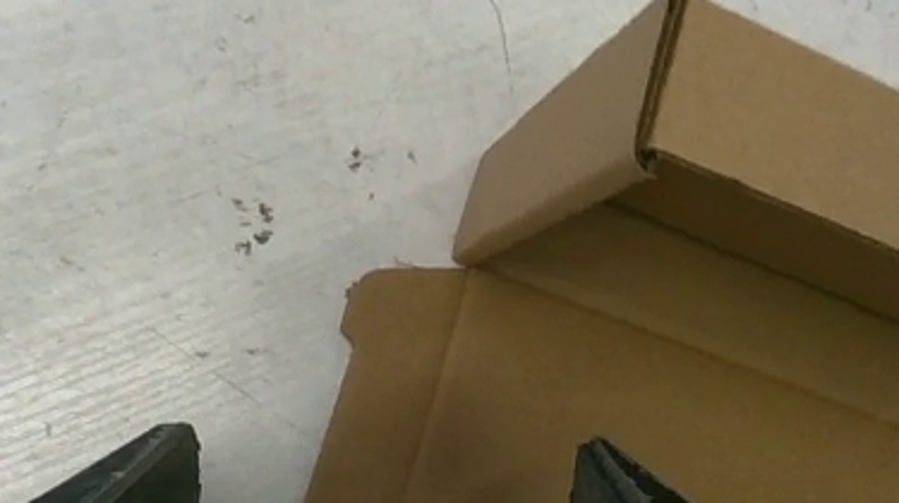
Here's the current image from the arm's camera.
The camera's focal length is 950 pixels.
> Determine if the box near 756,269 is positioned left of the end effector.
no
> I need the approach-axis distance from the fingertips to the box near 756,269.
0.068 m
